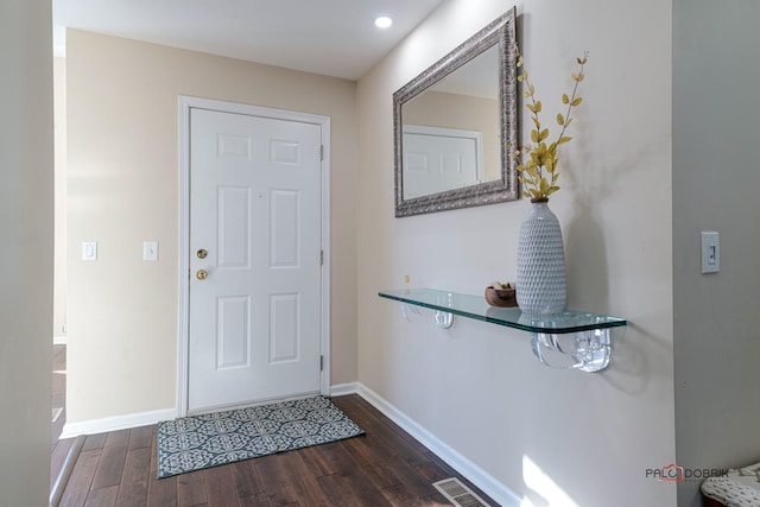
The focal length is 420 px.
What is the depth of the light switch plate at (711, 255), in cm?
126.1
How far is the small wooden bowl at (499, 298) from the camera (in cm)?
167.1
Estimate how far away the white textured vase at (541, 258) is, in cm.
147.3
